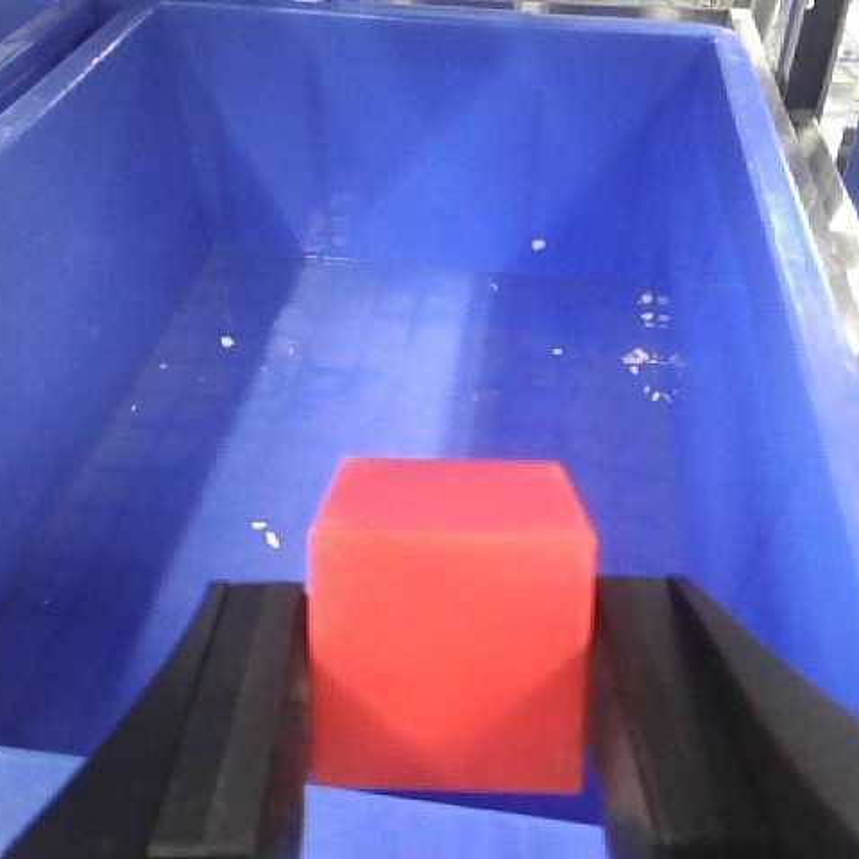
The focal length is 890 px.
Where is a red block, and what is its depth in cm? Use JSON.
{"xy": [455, 564], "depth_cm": 10.3}
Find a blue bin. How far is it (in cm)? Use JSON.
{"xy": [263, 242], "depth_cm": 60.6}
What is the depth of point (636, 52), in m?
0.500
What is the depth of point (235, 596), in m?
0.106
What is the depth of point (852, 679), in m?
0.223
